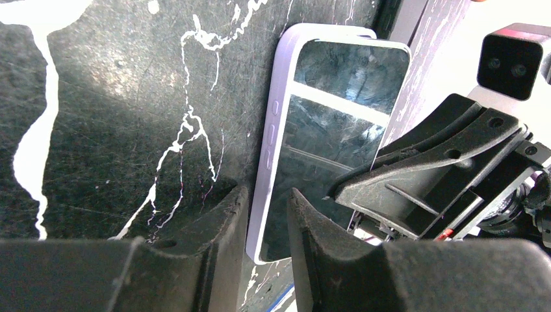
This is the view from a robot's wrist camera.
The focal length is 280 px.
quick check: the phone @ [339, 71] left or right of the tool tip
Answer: Right
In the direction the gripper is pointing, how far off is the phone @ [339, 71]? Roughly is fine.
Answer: Approximately 3 centimetres
